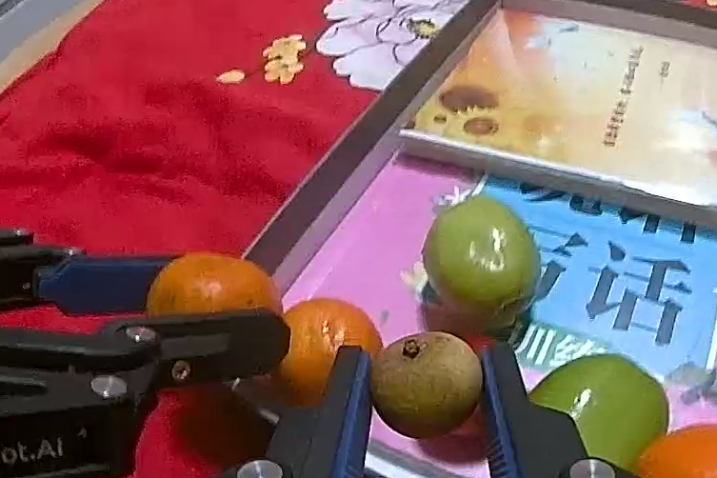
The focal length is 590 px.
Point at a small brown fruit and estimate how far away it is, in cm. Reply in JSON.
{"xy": [427, 381], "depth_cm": 10.8}
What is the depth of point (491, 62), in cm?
31.6
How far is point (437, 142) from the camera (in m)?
0.266
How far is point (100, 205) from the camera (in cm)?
29.1
